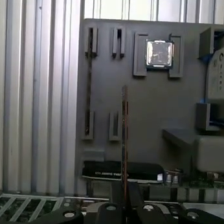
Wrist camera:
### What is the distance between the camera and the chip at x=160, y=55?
0.328m

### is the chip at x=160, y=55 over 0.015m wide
Yep

